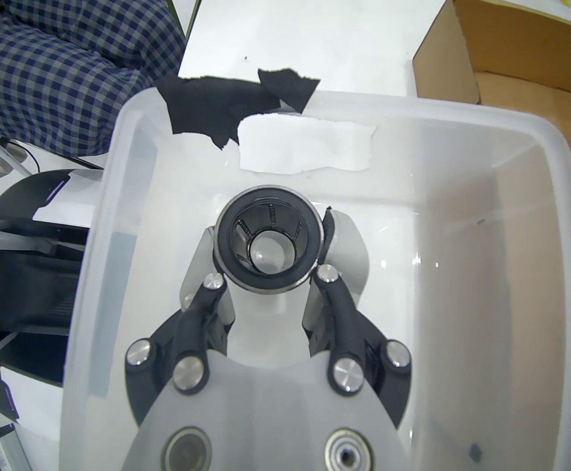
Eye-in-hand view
Prompt: Say whether the white label at (308, 144) is located less than 2 inches from the camera that shot this.
Response: Nope.

Prompt: I want to know how far point (472, 382) is from the camera.
Response: 4.2 inches.

Prompt: What is the true 3D distance from point (472, 382) to point (71, 338)?
Response: 7.5 inches.

Prompt: Which is nearer in depth, point (71, 338) or point (416, 242)?
Response: Point (71, 338).

Prompt: Camera-to-point (293, 347) range?
Response: 6.2 inches.

Prompt: Compute the depth of point (332, 24) in camera coordinates.
Response: 8.6 inches.

Prompt: From where this photo was taken, how far away is point (235, 76)?
Response: 8.3 inches.

Prompt: The white label at (308, 144) to point (235, 76), how far?
Response: 6.3 inches.

